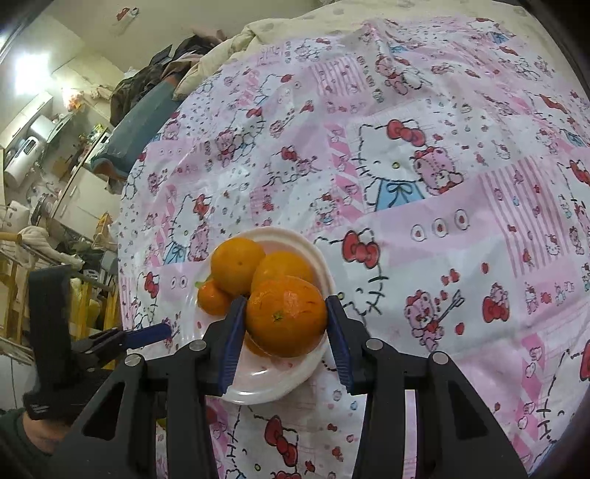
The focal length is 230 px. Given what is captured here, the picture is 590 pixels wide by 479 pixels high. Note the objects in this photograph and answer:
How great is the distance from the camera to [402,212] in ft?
0.638

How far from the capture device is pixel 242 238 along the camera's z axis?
0.246 meters

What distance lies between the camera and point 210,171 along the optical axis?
38.9 cm

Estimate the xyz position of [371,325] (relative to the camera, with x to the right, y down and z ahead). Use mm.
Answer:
(72, 67, 173)

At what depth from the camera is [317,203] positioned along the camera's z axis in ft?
0.843

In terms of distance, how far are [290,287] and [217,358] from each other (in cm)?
4.9

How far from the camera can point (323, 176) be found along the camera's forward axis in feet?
0.881

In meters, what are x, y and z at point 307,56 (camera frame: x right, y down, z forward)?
(0.055, -0.472, 0.419)

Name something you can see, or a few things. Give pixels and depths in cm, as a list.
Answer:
- plate (273, 386): 17.9 cm

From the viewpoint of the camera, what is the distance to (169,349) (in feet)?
0.900

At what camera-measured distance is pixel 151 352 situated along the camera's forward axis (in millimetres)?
280

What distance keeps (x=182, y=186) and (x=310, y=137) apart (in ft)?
0.843

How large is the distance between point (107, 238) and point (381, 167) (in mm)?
2166

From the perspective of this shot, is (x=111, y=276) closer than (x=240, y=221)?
No

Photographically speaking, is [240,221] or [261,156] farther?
[261,156]

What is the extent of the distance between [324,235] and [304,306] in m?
0.145

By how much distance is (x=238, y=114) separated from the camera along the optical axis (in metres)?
0.387

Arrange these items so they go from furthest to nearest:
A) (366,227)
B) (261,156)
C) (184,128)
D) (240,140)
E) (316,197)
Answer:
(184,128) > (240,140) > (261,156) > (316,197) > (366,227)
